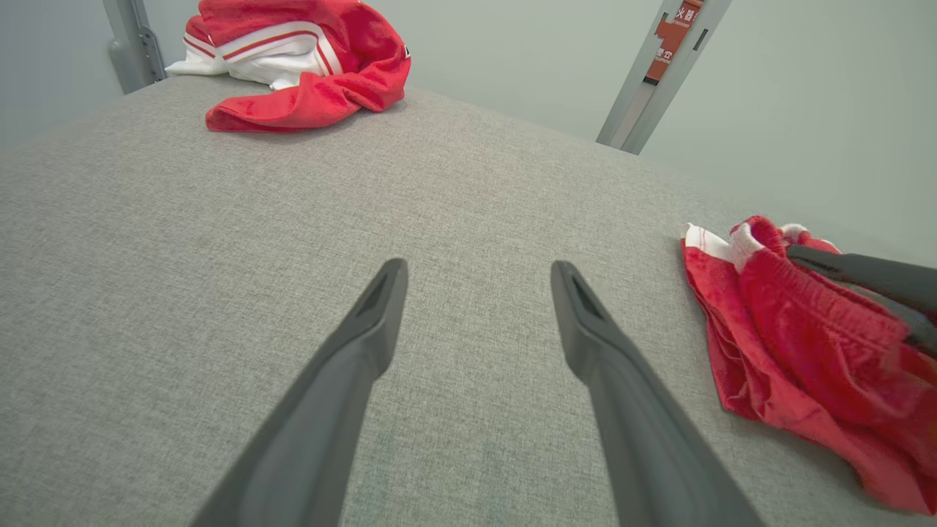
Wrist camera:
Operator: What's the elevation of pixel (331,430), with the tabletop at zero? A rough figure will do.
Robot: 11 centimetres
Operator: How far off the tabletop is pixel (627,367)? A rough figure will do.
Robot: 12 centimetres
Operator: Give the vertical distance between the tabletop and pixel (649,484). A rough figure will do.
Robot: 12 centimetres
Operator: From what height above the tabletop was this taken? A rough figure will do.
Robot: 18 centimetres
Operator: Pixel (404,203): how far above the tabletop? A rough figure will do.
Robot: 0 centimetres
